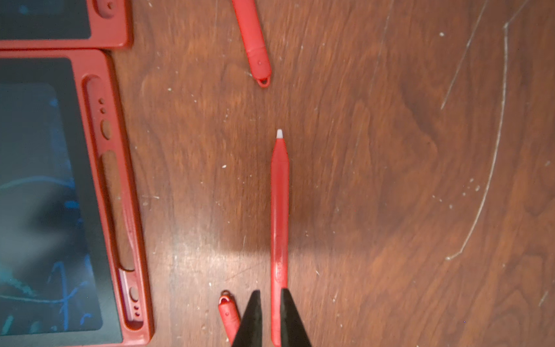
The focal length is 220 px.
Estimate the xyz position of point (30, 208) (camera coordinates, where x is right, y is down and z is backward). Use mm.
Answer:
(-119, 16, -103)

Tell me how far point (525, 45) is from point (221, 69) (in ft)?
0.479

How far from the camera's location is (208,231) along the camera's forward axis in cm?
11.3

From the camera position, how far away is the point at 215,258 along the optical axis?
4.57 inches

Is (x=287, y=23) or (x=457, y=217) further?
(x=457, y=217)

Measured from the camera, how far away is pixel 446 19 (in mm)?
104

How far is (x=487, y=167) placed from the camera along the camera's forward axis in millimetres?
118

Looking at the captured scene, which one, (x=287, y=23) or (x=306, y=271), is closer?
(x=287, y=23)

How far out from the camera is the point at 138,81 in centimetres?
9.9

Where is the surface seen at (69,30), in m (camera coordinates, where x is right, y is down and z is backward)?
(-0.087, -0.056, -0.092)

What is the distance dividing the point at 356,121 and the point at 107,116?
11.7 centimetres

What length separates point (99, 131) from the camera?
3.97 inches

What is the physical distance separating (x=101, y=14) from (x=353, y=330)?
7.76 inches

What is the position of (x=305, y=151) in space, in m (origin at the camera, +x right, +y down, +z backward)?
(0.014, -0.010, -0.110)

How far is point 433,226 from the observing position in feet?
0.400

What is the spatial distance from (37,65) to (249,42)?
0.092 m

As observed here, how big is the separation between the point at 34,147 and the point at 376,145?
0.531 ft

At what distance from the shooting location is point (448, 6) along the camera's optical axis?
103 mm

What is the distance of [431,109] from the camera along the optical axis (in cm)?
11.1

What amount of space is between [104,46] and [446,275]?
20.6 cm
